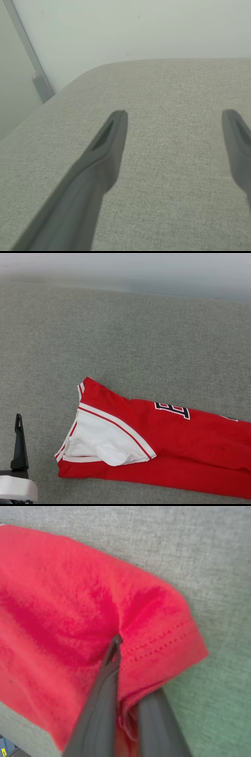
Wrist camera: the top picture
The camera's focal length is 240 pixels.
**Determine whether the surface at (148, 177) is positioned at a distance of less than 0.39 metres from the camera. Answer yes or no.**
yes

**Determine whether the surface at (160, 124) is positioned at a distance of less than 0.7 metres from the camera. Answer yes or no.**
yes

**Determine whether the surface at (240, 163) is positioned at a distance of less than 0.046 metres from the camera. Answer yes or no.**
no

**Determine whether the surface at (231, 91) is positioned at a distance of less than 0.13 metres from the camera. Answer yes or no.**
no

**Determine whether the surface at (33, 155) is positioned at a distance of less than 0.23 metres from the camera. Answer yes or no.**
no

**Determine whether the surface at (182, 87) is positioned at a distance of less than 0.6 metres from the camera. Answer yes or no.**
yes

